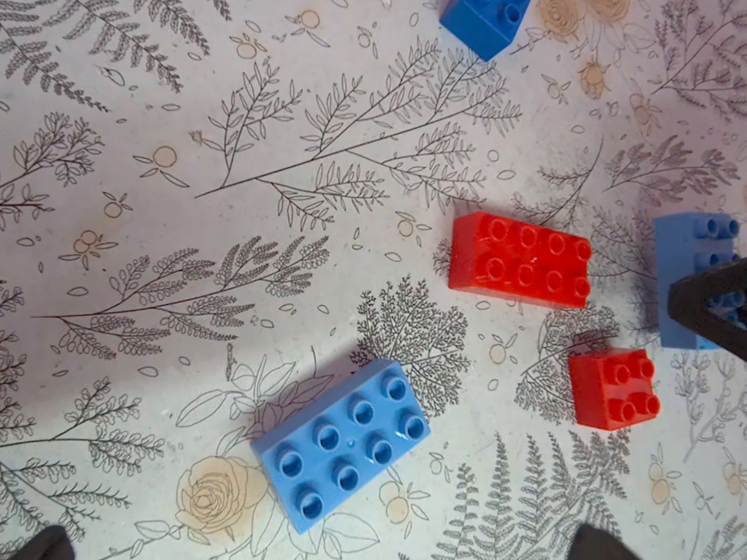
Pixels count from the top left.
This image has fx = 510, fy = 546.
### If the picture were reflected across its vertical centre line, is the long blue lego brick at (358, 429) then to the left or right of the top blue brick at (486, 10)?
right

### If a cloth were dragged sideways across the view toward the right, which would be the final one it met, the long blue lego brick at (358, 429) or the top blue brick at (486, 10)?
the top blue brick

